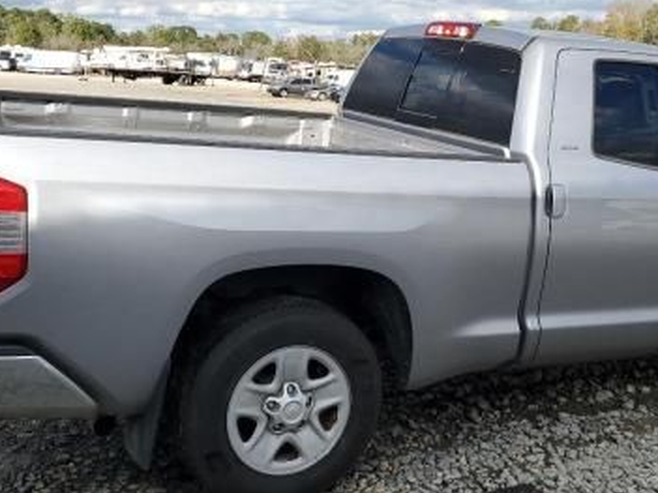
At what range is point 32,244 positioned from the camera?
3.26 metres

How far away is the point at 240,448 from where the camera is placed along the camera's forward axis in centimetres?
376

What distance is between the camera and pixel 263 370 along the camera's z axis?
375 centimetres

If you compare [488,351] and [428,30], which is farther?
[428,30]

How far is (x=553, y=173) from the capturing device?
4.20 m

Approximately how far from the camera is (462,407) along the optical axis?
5080mm

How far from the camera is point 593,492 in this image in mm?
4126

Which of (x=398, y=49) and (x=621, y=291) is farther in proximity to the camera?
(x=398, y=49)

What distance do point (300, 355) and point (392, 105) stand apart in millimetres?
1973

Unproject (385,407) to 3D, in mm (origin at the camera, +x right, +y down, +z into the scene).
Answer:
(293, 839, 5073)

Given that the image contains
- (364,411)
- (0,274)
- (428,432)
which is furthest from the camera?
(428,432)

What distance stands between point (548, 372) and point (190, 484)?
7.88 feet

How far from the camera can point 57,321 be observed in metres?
3.36

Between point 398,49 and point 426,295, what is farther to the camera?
point 398,49

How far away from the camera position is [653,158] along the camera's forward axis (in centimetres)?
457

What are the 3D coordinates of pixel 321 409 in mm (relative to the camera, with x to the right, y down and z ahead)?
(-29, 647, 3887)

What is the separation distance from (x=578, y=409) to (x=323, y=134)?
212 centimetres

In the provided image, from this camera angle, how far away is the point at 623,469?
4367mm

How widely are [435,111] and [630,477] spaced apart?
2.00m

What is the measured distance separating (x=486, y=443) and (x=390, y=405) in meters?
0.64

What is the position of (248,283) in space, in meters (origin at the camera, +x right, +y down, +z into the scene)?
(-0.31, 0.14, 3.80)

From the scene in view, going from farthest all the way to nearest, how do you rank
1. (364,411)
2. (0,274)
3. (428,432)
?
(428,432) → (364,411) → (0,274)

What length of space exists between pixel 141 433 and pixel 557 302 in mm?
1874
